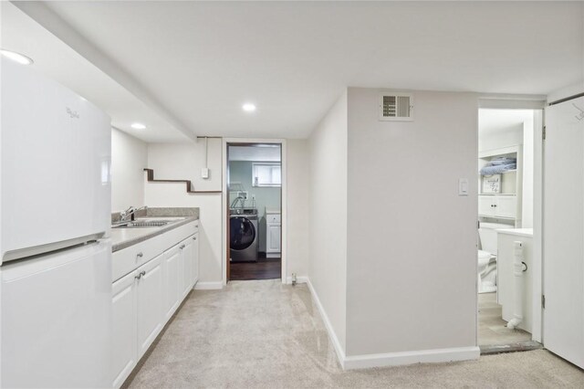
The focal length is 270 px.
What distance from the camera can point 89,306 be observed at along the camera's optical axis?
1057 millimetres

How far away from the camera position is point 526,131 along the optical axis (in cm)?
310

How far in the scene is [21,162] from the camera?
2.48 ft

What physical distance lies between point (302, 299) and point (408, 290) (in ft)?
4.88

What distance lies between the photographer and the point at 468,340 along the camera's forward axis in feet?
6.72

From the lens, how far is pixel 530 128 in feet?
10.0

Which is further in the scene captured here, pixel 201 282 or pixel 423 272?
pixel 201 282

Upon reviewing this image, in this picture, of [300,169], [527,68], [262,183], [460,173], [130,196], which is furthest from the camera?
[262,183]

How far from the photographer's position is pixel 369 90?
1.94 meters

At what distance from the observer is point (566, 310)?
6.58 feet

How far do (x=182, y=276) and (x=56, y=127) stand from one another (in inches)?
89.5

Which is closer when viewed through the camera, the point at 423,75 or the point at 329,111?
the point at 423,75

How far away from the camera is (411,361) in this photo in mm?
1975

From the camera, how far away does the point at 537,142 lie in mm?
2229

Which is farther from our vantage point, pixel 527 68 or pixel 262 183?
pixel 262 183

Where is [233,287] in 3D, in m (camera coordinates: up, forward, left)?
(-1.24, 3.61, 0.79)

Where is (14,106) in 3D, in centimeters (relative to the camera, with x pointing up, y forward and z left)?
(24, 74, 76)

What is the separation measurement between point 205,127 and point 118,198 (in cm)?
120

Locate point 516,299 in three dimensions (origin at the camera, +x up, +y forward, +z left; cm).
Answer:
(-97, 248, -207)

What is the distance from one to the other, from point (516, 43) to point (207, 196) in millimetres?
3279

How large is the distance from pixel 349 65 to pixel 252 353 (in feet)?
7.08

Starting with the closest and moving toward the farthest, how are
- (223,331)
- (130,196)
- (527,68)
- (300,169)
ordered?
1. (527,68)
2. (223,331)
3. (130,196)
4. (300,169)

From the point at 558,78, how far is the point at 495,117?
1304 millimetres
